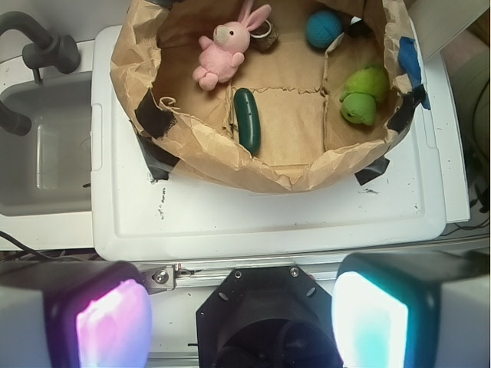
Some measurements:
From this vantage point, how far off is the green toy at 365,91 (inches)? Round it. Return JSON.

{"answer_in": 10}

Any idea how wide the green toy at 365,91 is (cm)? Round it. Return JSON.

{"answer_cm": 4}

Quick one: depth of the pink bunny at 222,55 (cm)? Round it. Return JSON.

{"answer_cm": 26}

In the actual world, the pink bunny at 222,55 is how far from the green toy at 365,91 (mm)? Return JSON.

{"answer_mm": 156}

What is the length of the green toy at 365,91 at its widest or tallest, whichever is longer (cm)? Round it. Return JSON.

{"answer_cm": 7}

